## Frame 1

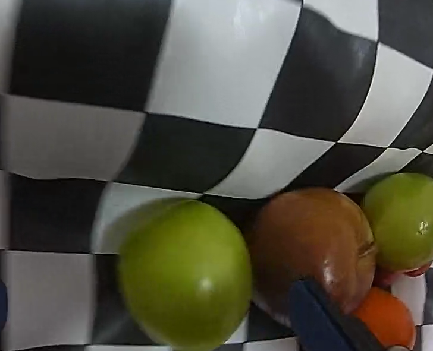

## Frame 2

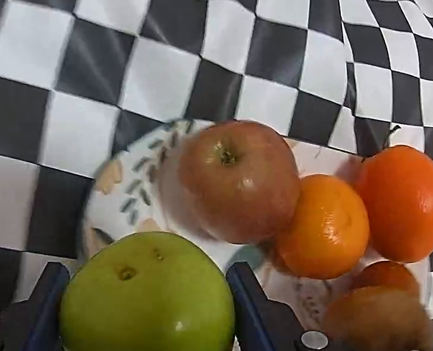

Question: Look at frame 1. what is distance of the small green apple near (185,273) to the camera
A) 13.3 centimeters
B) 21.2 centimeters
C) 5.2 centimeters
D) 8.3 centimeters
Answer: A

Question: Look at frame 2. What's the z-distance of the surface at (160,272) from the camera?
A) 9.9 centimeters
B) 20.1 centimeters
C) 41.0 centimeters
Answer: A

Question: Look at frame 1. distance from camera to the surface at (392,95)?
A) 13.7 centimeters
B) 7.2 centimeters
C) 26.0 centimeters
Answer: A

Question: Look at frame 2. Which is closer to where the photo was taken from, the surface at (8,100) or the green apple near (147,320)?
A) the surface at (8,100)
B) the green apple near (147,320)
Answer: B

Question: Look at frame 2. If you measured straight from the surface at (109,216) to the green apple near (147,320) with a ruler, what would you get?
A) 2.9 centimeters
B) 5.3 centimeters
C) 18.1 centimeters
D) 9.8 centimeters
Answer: D

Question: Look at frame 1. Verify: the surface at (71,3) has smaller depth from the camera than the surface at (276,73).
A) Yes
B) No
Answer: A

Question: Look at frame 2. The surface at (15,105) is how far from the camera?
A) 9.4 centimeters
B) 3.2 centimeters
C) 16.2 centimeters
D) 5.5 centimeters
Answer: C

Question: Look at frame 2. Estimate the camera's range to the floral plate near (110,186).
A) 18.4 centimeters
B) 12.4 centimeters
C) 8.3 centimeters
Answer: A

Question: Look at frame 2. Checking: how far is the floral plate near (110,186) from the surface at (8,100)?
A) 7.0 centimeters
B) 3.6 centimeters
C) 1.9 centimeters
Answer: A

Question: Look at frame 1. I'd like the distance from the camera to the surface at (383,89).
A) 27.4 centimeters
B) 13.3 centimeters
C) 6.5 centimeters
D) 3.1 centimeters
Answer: B

